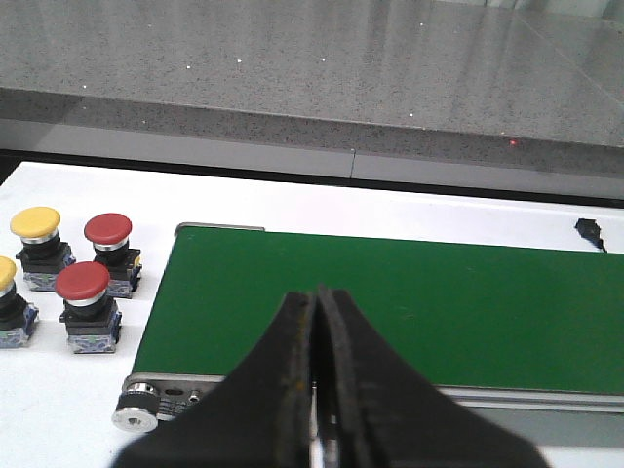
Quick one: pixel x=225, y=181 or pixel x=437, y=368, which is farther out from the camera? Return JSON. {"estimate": "pixel x=225, y=181"}
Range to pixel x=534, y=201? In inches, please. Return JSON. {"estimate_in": 25.3}
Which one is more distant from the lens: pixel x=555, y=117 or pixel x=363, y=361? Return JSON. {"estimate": "pixel x=555, y=117"}
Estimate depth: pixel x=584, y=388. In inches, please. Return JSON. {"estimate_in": 13.2}
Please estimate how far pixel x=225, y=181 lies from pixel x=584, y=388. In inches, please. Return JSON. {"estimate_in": 17.2}
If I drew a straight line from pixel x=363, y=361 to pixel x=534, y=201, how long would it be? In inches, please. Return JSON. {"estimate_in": 24.9}
